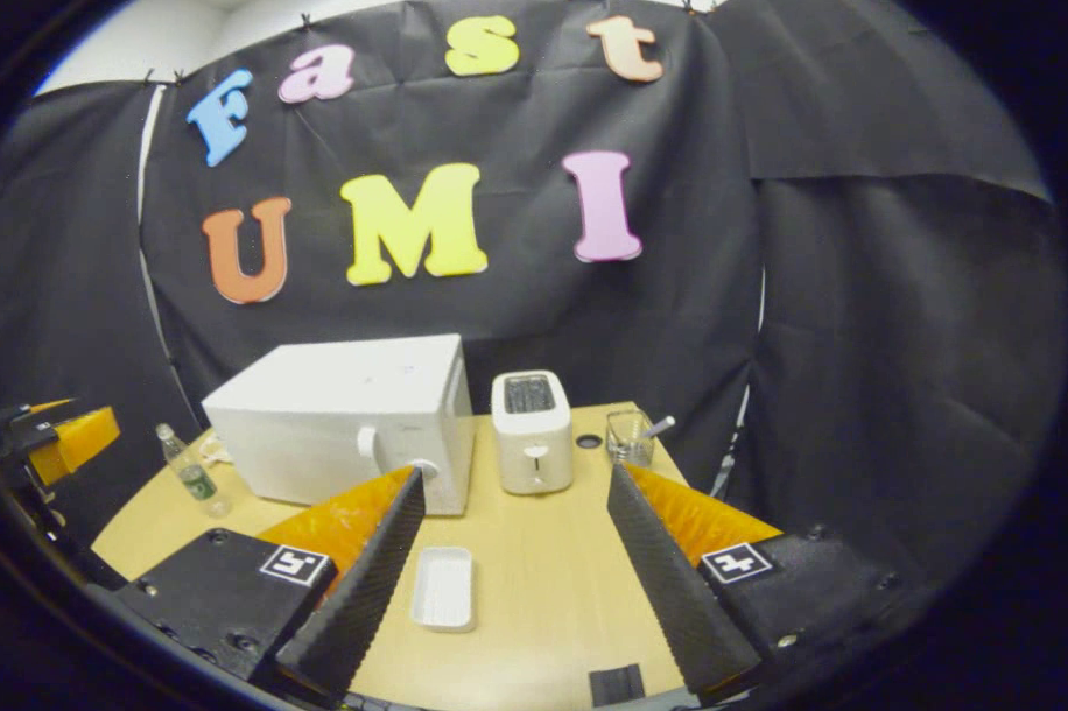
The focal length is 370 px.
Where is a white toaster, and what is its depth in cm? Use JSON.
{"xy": [531, 430], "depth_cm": 53.0}
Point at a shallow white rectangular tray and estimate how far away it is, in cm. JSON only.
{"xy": [443, 588], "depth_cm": 36.5}
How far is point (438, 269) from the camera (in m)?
0.89
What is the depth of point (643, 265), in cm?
86.1
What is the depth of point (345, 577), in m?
0.07
